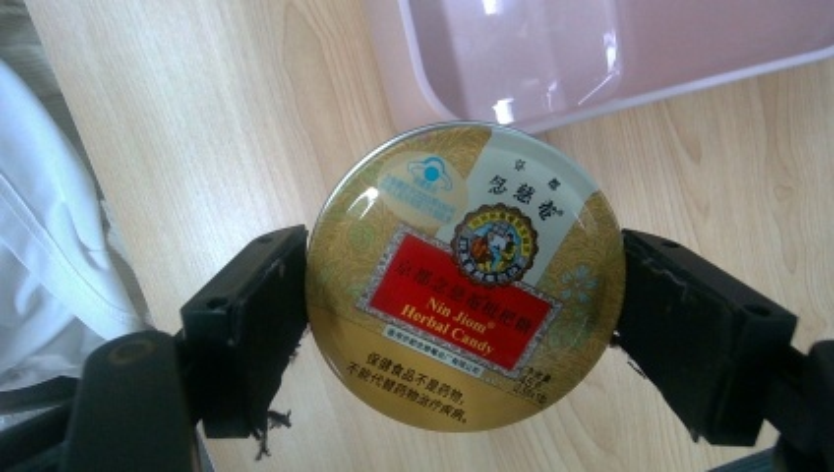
<question>Width across the round candy tin at column 467, row 260, please. Use mm.</question>
<answer>Maybe 64 millimetres.</answer>
<question>The red label at column 484, row 319 is how far from the white garment at column 65, row 303? Use mm.</question>
<answer>The distance is about 315 millimetres.</answer>
<question>What's farther from the viewpoint: the white garment at column 65, row 303 or the red label at column 484, row 319?</question>
<answer>The more distant is the white garment.</answer>
<question>From the camera, how far is the round candy tin at column 467, row 260? Use mm.</question>
<answer>Looks like 84 millimetres.</answer>
